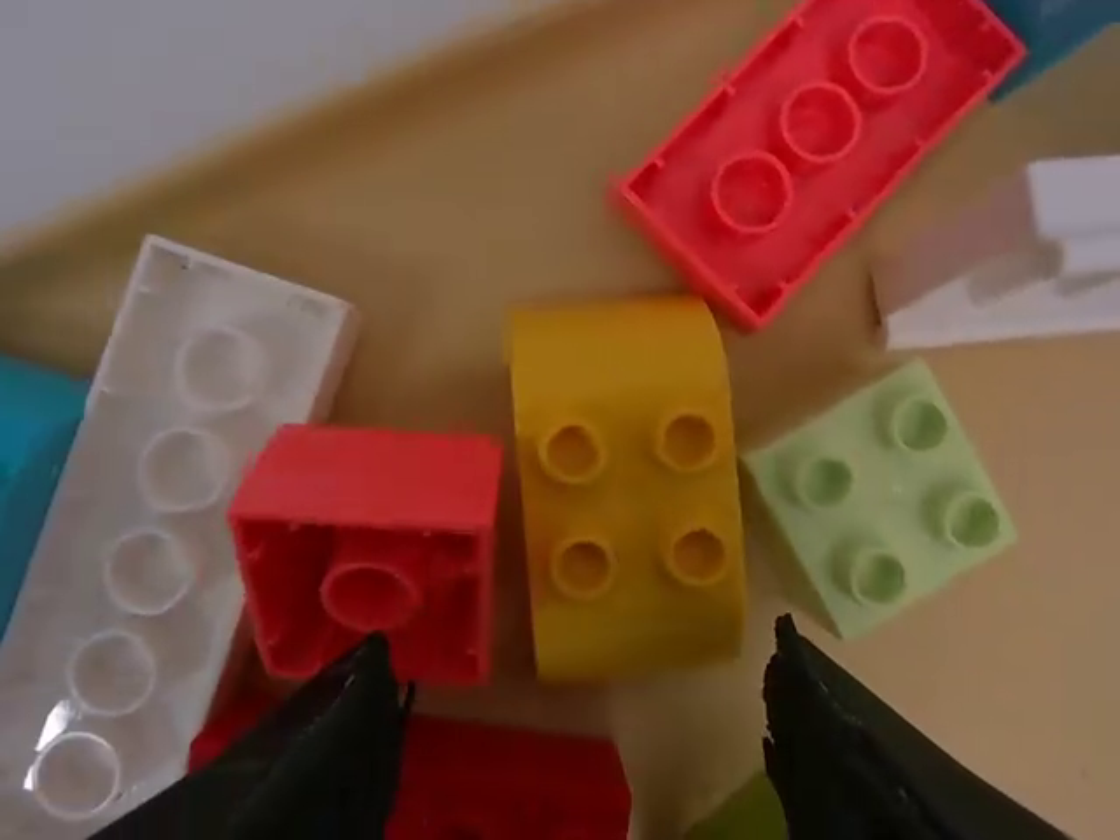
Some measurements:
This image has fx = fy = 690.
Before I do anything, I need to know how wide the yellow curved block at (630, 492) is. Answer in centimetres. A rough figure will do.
3 centimetres
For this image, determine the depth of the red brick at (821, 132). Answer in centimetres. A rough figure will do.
11 centimetres
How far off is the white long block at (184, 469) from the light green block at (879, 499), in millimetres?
105 millimetres
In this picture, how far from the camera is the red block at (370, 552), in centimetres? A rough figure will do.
9 centimetres
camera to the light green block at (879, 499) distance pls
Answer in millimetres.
101 millimetres
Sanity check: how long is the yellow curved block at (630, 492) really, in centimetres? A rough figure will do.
6 centimetres
